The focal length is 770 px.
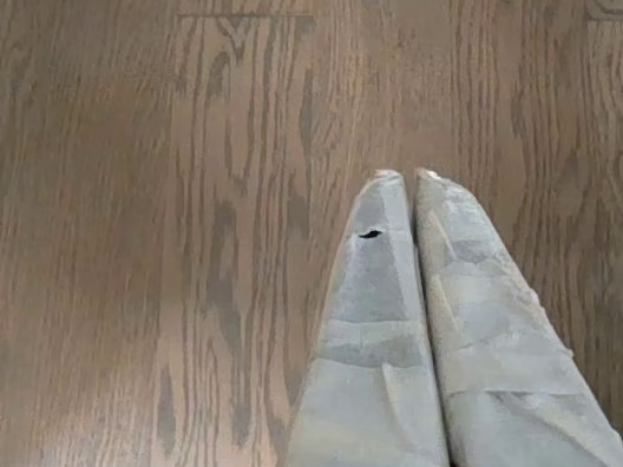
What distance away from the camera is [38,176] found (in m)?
0.71

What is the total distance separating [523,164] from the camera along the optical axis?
2.286 ft

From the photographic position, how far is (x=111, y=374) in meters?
0.67

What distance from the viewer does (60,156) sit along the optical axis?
71.8 cm

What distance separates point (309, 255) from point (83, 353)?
215 millimetres

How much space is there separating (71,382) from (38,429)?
0.156 feet

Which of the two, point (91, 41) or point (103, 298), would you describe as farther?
point (91, 41)

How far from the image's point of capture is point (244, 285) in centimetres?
68.4

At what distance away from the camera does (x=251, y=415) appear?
0.66 metres

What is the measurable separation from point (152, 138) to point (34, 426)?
0.900 ft

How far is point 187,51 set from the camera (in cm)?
73.8

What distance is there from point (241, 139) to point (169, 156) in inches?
2.67

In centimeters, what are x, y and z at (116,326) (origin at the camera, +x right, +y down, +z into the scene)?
(-17.1, 8.2, 68.0)

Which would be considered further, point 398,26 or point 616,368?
point 398,26

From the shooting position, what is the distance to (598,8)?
726 millimetres

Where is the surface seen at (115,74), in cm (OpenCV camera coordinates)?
(-18.5, -15.0, 73.5)

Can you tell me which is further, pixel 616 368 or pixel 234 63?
pixel 234 63

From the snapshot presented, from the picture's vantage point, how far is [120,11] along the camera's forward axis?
75.0 cm

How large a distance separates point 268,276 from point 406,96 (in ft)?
0.70

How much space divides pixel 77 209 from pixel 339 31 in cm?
29.6

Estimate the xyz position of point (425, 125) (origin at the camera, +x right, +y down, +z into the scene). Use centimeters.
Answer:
(10.6, -10.0, 71.0)
